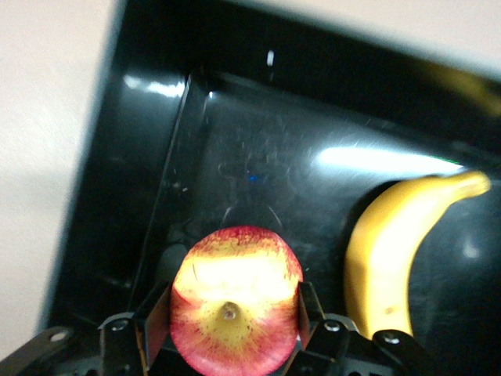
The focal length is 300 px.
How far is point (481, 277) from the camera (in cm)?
23.5
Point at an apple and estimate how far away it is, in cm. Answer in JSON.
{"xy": [233, 295], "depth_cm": 13.2}
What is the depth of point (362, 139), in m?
0.230
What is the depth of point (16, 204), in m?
0.240
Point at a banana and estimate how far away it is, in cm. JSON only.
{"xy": [390, 230], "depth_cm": 19.7}
